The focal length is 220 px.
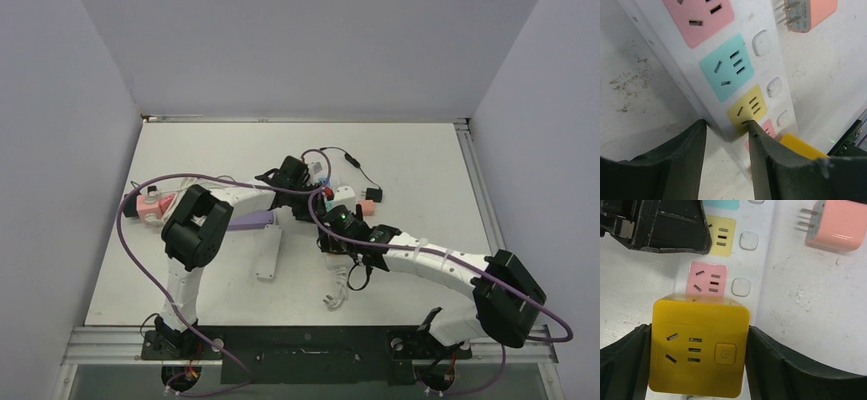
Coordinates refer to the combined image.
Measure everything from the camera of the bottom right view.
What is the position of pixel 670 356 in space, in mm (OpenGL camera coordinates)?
(-38, -35, -127)

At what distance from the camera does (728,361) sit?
0.433ft

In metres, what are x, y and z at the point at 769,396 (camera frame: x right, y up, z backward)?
(0.015, -0.041, -0.093)

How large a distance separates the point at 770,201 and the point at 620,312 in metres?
0.182

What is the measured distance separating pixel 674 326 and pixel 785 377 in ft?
0.238

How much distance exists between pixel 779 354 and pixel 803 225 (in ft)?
0.596

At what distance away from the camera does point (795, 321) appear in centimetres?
23.7

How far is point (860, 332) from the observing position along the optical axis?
247 millimetres

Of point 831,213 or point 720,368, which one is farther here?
point 831,213

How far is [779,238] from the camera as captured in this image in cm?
23.2

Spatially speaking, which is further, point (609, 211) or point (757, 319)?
point (757, 319)

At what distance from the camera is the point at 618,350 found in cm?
8.9

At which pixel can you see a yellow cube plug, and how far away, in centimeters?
(698, 347), 12.9 centimeters

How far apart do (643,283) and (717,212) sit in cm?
10.1

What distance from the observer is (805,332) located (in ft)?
0.783

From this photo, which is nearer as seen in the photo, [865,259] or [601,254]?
[601,254]

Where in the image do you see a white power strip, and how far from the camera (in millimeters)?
(755, 265), 200 millimeters

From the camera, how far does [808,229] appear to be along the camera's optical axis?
9.17 inches

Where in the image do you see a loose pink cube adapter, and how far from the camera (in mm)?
(838, 223), 210 mm

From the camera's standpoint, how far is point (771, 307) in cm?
23.3
